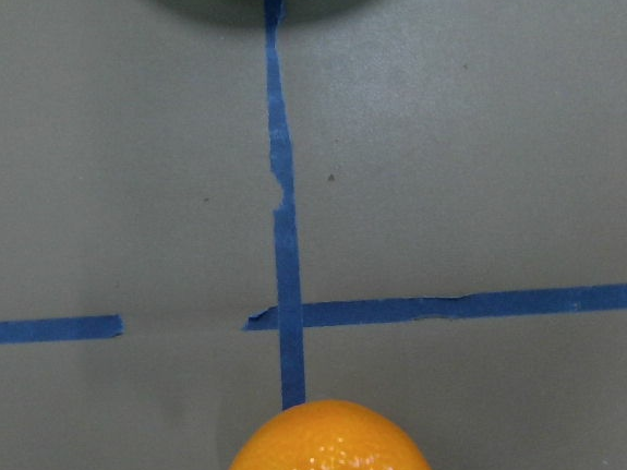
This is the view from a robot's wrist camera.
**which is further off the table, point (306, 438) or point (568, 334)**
point (306, 438)

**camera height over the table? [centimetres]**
21.1

